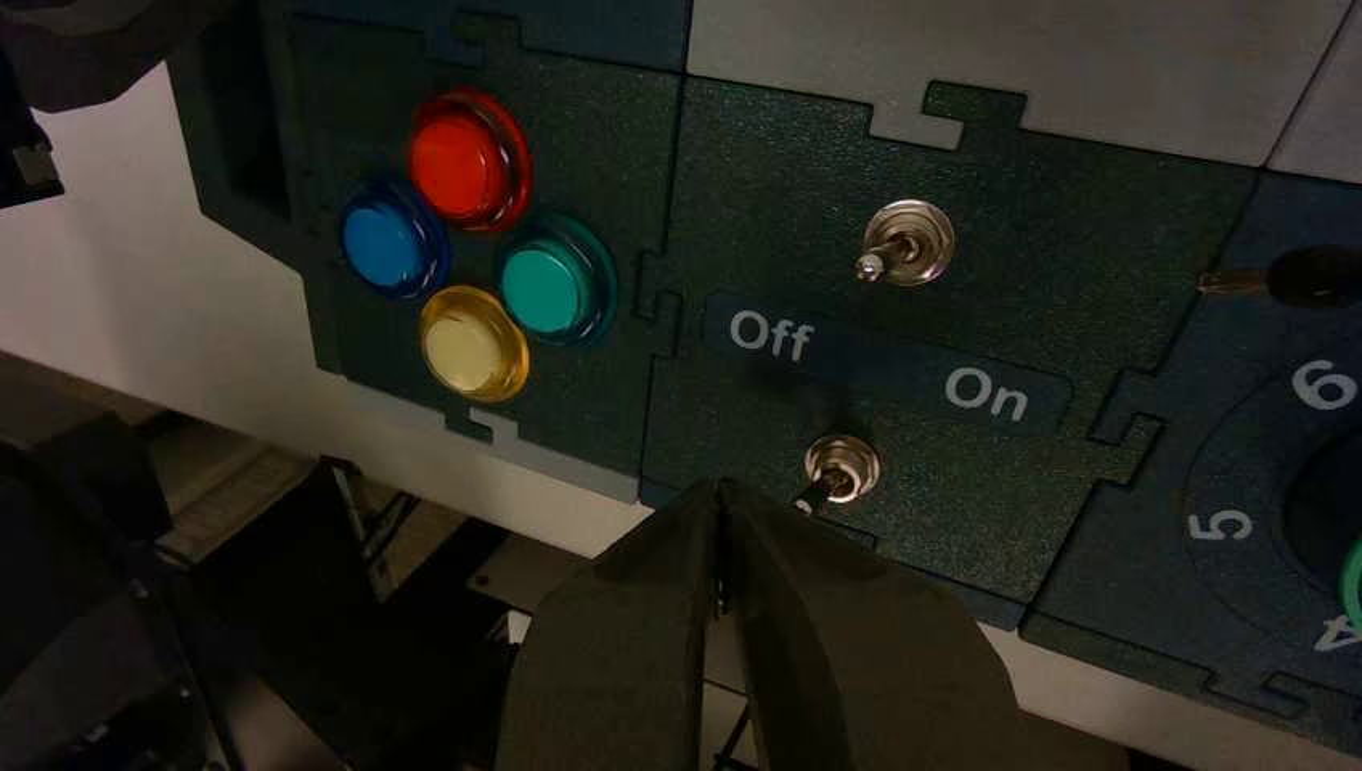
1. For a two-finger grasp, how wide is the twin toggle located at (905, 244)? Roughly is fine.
2 centimeters
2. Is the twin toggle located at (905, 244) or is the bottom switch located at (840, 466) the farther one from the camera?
the bottom switch
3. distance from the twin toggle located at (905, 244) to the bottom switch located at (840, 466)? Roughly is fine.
5 centimeters
